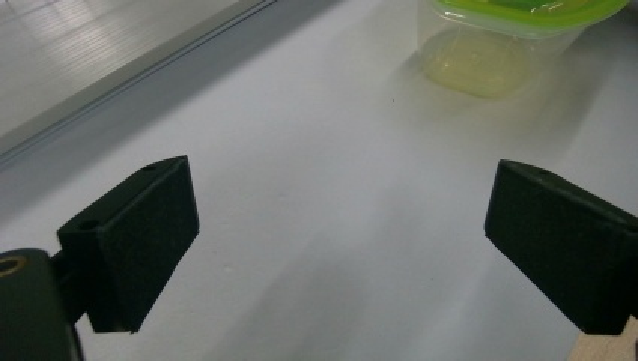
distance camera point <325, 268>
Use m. ~0.144 meters
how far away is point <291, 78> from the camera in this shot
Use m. ~0.213 meters
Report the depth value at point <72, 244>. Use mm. ~61 millimeters
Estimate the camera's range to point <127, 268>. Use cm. ~6.7 centimeters
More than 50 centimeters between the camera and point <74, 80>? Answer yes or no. no
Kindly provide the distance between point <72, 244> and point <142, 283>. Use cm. ~1.7 centimeters
